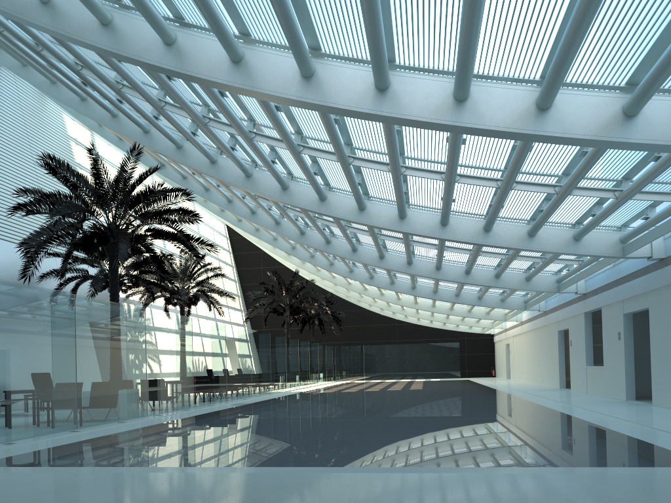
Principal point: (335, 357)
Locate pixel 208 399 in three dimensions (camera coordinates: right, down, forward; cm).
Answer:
(-397, 130, 1791)

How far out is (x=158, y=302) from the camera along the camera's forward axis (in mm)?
29972

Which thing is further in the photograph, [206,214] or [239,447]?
[206,214]

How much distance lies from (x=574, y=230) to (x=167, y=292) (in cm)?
1490

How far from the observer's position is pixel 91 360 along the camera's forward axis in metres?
11.7

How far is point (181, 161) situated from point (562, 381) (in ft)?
52.8

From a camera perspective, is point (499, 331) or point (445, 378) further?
point (445, 378)

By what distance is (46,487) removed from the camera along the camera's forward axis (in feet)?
17.9

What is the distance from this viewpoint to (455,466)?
623 centimetres

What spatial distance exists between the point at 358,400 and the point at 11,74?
1852 cm

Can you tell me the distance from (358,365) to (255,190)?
2992 centimetres

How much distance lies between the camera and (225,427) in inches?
441

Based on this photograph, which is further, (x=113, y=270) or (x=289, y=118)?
(x=113, y=270)

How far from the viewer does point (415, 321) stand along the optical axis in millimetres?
43093

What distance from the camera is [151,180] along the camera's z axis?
3317 cm

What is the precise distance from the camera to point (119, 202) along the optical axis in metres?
13.0

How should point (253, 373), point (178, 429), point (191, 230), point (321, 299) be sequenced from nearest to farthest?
point (178, 429)
point (253, 373)
point (321, 299)
point (191, 230)

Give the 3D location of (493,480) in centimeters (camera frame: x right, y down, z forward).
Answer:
(144, 112, 523)

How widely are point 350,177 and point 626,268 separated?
7968 millimetres

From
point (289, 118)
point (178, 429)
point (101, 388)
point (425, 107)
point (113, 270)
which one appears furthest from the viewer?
point (113, 270)

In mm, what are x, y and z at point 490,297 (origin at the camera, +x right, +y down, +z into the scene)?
(6654, -2581, 24530)

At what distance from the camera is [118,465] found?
694cm

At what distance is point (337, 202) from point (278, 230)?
269 inches
